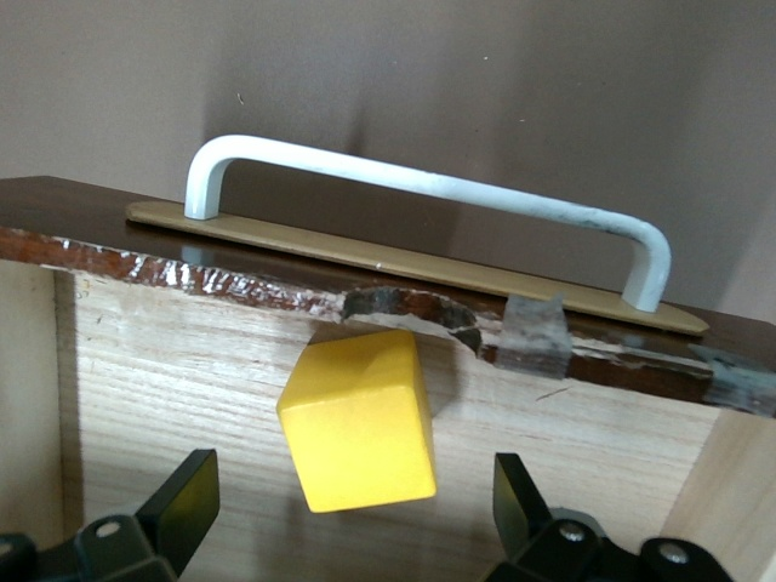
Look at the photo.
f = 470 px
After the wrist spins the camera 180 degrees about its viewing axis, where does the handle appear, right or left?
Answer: left
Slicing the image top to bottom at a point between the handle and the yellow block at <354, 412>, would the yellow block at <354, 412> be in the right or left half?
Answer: left
